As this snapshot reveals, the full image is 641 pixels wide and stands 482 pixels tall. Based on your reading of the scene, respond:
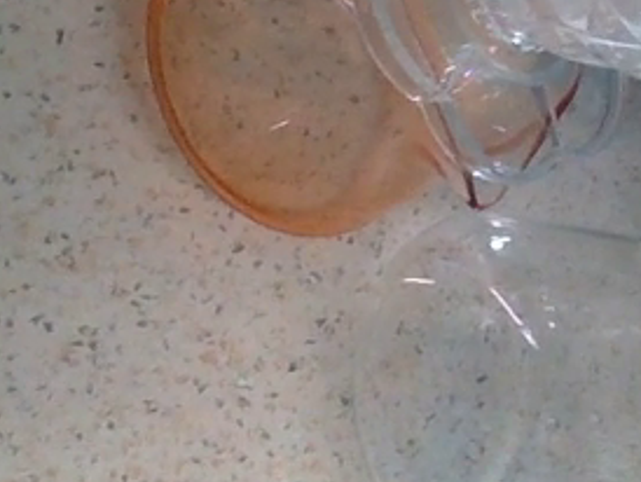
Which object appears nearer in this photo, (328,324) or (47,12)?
(47,12)

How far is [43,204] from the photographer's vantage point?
229 millimetres

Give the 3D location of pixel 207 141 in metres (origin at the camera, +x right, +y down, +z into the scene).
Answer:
(-0.033, -0.029, 0.265)

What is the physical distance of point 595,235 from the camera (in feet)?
1.296

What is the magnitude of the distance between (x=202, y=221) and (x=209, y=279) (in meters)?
0.017

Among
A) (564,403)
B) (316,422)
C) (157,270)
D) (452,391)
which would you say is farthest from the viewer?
(564,403)

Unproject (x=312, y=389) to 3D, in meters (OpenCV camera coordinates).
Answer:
(-0.002, 0.045, 0.279)

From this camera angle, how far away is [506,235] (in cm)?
35.3

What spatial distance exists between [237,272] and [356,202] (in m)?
0.055

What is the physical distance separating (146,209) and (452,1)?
0.102 meters

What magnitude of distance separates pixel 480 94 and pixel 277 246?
0.094 meters

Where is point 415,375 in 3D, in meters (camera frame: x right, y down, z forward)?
(0.032, 0.045, 0.310)

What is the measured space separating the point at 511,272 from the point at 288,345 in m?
0.114

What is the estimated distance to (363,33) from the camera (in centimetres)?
19.2

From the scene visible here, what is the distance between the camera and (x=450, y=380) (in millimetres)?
321

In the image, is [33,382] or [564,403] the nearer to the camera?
[33,382]

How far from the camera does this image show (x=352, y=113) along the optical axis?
0.305m

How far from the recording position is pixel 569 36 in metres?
0.180

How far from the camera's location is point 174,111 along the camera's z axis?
24.6 centimetres

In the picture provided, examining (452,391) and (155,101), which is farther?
(452,391)

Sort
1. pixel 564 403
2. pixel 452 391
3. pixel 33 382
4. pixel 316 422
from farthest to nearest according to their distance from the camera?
pixel 564 403, pixel 452 391, pixel 316 422, pixel 33 382

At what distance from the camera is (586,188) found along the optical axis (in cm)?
39.5

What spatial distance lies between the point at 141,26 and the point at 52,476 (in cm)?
12.2
